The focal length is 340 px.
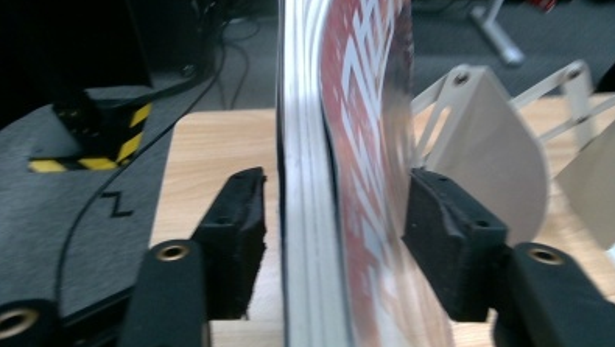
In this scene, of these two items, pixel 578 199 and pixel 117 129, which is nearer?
pixel 578 199

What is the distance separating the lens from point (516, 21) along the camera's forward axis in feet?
6.017

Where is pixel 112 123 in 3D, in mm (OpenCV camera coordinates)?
(-707, -181, 1214)

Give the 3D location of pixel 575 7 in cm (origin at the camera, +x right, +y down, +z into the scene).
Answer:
(153.5, -95.6, 195.1)

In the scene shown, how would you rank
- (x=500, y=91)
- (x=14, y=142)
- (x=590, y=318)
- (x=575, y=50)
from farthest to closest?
1. (x=575, y=50)
2. (x=14, y=142)
3. (x=500, y=91)
4. (x=590, y=318)

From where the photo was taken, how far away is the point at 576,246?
307 millimetres

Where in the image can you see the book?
(347, 145)

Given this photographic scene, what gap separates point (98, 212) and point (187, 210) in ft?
2.850

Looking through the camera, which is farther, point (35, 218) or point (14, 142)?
point (14, 142)

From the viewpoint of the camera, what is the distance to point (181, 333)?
0.049m

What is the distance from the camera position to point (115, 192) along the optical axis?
1.056 metres

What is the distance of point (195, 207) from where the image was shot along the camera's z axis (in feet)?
1.054

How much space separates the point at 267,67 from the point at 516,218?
1.406m

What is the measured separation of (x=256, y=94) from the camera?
4.487 feet

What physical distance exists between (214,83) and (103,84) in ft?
1.341

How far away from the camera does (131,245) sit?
0.948 meters

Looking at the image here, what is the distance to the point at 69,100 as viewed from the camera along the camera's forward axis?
105.8cm

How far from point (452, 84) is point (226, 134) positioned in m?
0.247
